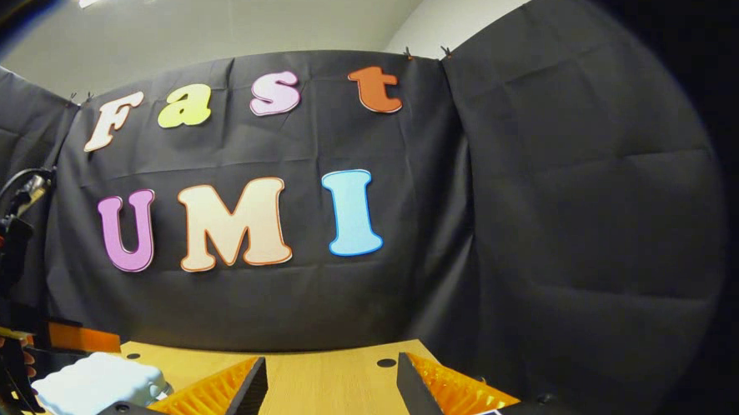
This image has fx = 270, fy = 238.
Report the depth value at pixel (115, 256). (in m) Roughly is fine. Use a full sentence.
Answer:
The range from the camera to pixel (115, 256) is 0.59 m.
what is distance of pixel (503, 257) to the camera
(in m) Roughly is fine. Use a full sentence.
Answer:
Looking through the camera, pixel (503, 257) is about 0.79 m away.
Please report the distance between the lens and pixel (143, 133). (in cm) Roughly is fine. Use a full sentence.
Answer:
Pixel (143, 133) is at a depth of 76 cm.
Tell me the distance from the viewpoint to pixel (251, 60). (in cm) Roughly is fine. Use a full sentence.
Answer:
Relative to the camera, pixel (251, 60) sits at a depth of 99 cm.
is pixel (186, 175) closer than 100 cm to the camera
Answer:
Yes
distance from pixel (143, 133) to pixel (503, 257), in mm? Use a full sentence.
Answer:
The actual distance between pixel (143, 133) and pixel (503, 257) is close to 1454 mm.
